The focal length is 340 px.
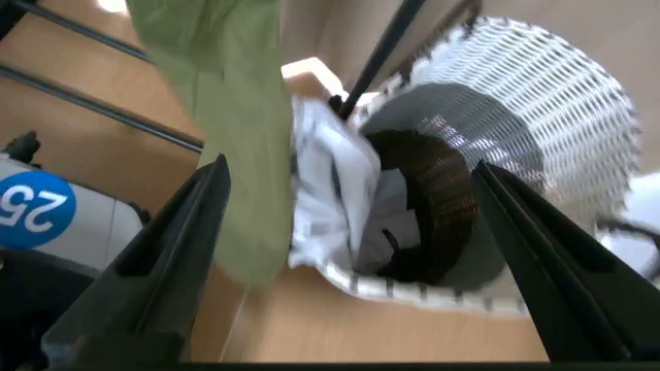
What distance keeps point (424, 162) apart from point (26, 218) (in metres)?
0.702

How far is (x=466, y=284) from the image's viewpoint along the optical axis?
1.759 ft

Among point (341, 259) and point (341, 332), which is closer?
point (341, 259)

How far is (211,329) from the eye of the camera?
0.640 metres

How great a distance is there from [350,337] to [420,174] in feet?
1.280

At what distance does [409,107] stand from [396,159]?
0.156 metres

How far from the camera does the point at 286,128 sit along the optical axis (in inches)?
10.18

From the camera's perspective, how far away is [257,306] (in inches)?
26.55

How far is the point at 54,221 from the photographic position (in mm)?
430

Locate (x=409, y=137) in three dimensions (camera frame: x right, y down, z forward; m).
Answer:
(0.181, -0.105, 0.751)

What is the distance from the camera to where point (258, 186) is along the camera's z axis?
28.2 cm

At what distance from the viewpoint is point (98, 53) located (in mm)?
704

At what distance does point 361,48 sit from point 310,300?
0.559m

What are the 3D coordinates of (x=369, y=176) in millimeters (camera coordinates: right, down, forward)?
(38, -7, 315)

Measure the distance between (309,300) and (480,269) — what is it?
341mm

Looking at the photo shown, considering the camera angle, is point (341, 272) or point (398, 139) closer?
point (341, 272)

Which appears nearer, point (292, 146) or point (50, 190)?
point (292, 146)

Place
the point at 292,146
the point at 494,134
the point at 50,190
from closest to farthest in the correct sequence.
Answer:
the point at 292,146, the point at 50,190, the point at 494,134

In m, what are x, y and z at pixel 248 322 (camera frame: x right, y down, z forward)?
(-0.160, 0.272, 0.661)

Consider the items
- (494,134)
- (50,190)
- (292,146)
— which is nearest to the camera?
(292,146)

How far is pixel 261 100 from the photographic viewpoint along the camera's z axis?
249mm

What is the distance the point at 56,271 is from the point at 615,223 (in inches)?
27.20

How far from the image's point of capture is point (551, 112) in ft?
1.857
